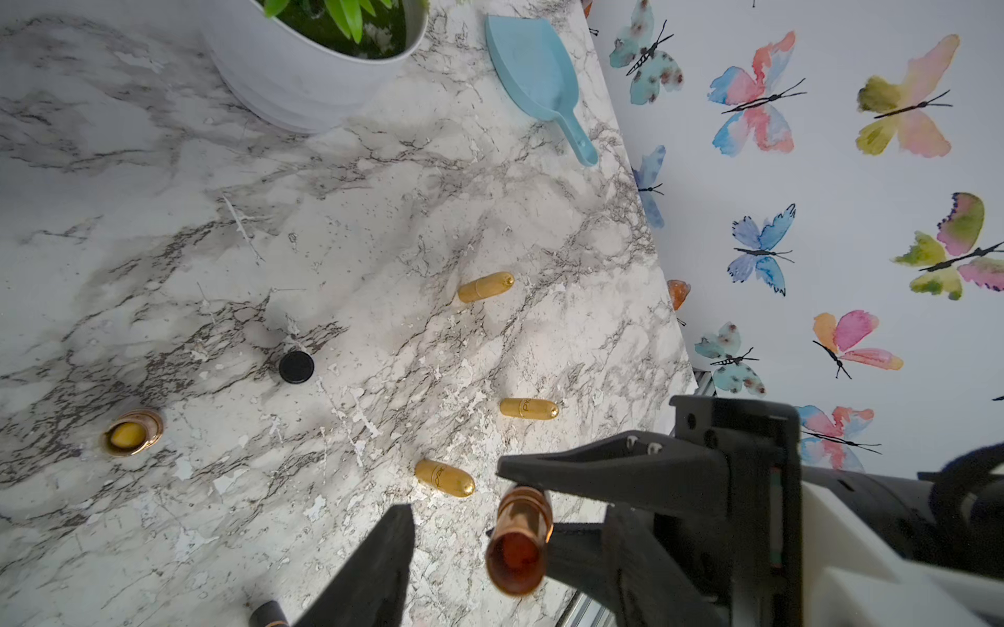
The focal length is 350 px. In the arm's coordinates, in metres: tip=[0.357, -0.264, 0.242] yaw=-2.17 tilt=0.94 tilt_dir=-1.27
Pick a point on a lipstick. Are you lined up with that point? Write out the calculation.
Lipstick: pixel (520, 543)
Going straight down, the gripper lands at: (312, 446)
Offset right in the image ≈ 0.019 m
Offset up in the image ≈ -0.014 m
Image right, in the arm's axes = (cos(yaw), sin(yaw)) = (cos(-2.17), sin(-2.17)) = (-0.564, -0.826)
Image up, in the arm's axes = (-sin(yaw), cos(yaw)) = (0.826, -0.564)
Move = offset right * image right + offset up * image up = 0.019 * (-0.564, -0.826) + (-0.014) * (0.826, -0.564) = (-0.022, -0.008) m
Target = tip + move = (0.357, -0.264) + (-0.022, -0.008) = (0.335, -0.272) m
Distance to move = sqrt((-0.022)^2 + (-0.008)^2) = 0.023 m
Lined up (within 0.02 m)? 0.023 >= 0.02, so no
